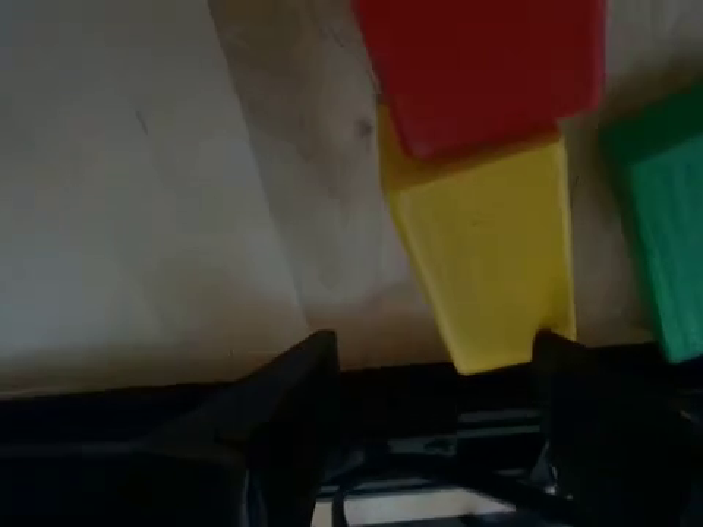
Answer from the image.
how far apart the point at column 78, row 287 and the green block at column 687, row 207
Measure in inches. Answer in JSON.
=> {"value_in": 5.8}
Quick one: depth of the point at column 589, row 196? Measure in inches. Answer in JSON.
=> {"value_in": 4.4}
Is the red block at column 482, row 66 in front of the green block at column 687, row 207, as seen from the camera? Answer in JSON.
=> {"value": true}
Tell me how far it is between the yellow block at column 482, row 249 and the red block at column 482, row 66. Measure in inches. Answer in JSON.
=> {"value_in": 1.3}
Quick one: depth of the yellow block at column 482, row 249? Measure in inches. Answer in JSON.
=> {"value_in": 3.3}
